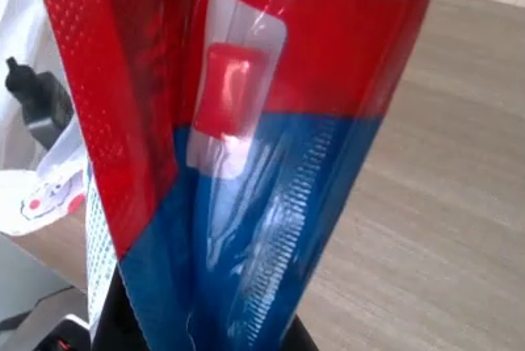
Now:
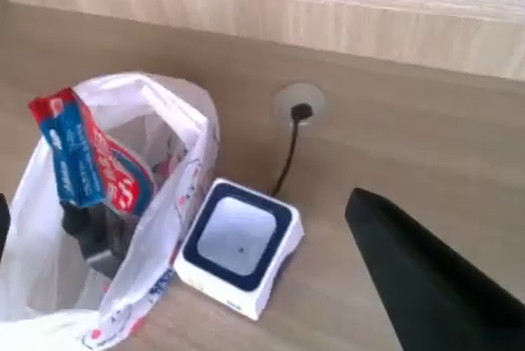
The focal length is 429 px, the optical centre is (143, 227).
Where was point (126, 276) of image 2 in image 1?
[66, 145]
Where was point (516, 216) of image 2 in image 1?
[435, 117]
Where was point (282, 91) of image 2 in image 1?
out of view
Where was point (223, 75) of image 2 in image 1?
out of view
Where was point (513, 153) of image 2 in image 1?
[444, 60]
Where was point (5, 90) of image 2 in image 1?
out of view
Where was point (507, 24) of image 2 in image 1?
out of view
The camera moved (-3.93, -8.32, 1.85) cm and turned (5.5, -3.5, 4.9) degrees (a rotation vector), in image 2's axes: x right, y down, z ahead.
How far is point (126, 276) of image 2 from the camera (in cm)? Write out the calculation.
Match in image 1: (66, 145)
Lens distortion: small
With the camera's turn undone = (66, 145) rotated by (-5.5, 3.5, -4.9) degrees = (89, 193)
Disparity in y = 193 - 276 = -83 px
Pixels from centre = 193 - 227 = -34 px
Depth = (focal length * move down - pixels from centre * move ahead) / disparity = (429 * (-8.32) - (-34) * 1.85) / (-83) = (-3569.28 - (-62.9)) / (-83) = -3506.38 / (-83) = 42.2 cm
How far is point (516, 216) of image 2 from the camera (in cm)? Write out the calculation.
Match in image 1: (435, 117)
Lens distortion: small
With the camera's turn undone = (435, 117) rotated by (-5.5, 3.5, -4.9) degrees = (458, 130)
Disparity in y = 130 - 216 = -86 px
Pixels from centre = 130 - 227 = -97 px
Depth = (focal length * move down - pixels from centre * move ahead) / disparity = (429 * (-8.32) - (-97) * 1.85) / (-86) = (-3569.28 - (-179.45)) / (-86) = -3389.83 / (-86) = 39.4 cm
